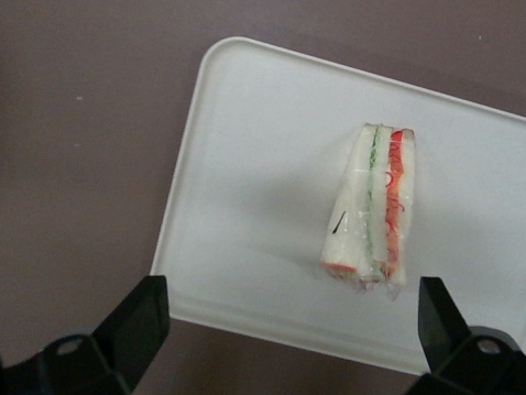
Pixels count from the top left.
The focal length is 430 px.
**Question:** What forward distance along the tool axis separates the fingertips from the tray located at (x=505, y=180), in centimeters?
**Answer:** About 23.7 centimeters.

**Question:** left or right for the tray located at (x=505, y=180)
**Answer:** Should be right.

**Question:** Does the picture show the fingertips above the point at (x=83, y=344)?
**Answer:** Yes.

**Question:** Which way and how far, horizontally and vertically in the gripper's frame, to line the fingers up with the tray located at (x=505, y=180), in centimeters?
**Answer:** The gripper should go 18.0 centimeters to the right and 2.1 centimeters down.

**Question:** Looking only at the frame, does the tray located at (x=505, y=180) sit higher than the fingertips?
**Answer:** Yes.

